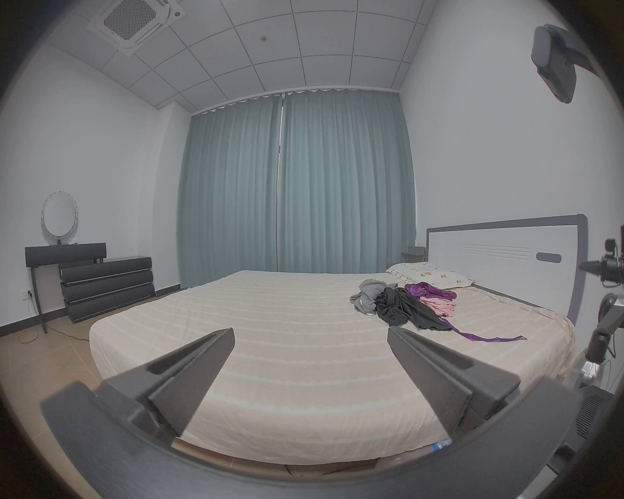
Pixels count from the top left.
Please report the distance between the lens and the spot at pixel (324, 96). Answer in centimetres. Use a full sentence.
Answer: Relative to the camera, the spot at pixel (324, 96) sits at a depth of 183.2 cm.
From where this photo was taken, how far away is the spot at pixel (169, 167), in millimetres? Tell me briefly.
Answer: The spot at pixel (169, 167) sits 1854 mm from the camera.
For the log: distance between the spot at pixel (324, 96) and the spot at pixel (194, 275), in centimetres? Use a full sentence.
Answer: The real-world distance between the spot at pixel (324, 96) and the spot at pixel (194, 275) is approximately 315.5 cm.
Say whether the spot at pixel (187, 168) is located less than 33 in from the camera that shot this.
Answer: no
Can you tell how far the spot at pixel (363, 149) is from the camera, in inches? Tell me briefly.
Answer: The depth of the spot at pixel (363, 149) is 72.3 in.
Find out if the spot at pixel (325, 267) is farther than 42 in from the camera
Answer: yes
